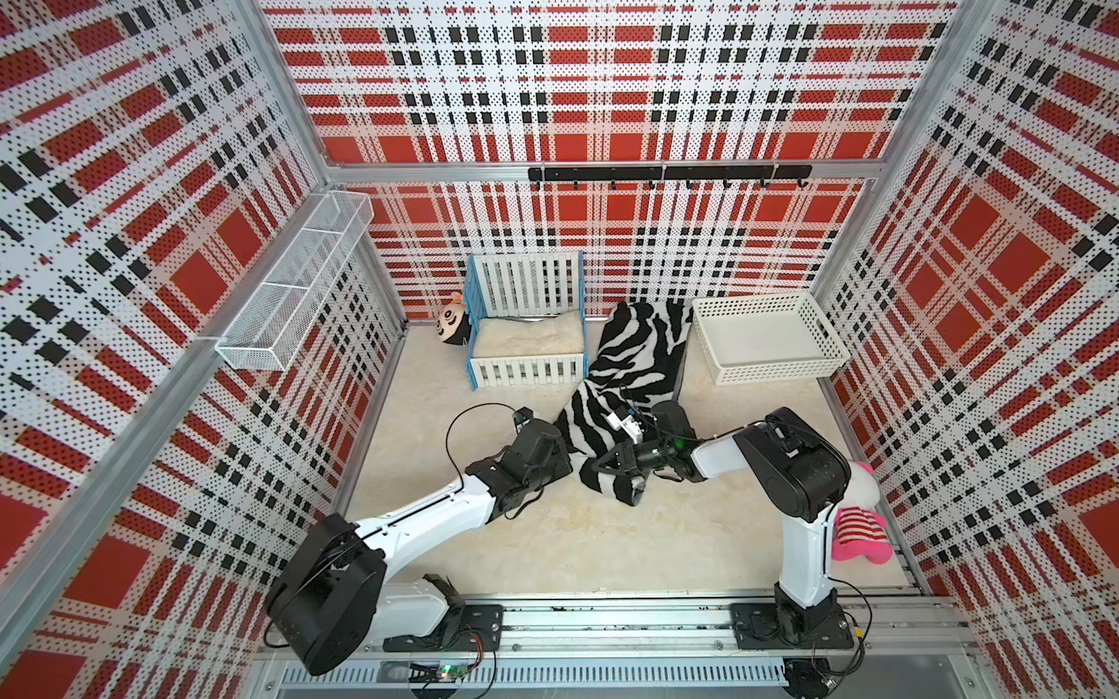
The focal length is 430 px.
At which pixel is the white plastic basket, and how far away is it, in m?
(802, 346), 1.182 m
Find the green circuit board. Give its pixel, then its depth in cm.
(419, 672), 73.4 cm
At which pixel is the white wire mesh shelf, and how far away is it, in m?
(303, 288), 0.710 m
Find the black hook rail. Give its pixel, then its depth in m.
(767, 173), 0.906 m
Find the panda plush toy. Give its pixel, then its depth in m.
(453, 325), 1.113 m
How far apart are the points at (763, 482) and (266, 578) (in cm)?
85.5
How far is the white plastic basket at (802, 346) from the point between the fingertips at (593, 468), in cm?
70.1
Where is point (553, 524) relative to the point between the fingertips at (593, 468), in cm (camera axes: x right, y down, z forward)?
-8.3, 10.8, -3.1
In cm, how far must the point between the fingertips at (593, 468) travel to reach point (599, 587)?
22.4
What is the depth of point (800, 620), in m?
0.65
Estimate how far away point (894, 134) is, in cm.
87.3
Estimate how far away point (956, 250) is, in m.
0.77
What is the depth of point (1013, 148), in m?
0.66
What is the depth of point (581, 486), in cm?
90.7
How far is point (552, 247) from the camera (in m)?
1.11
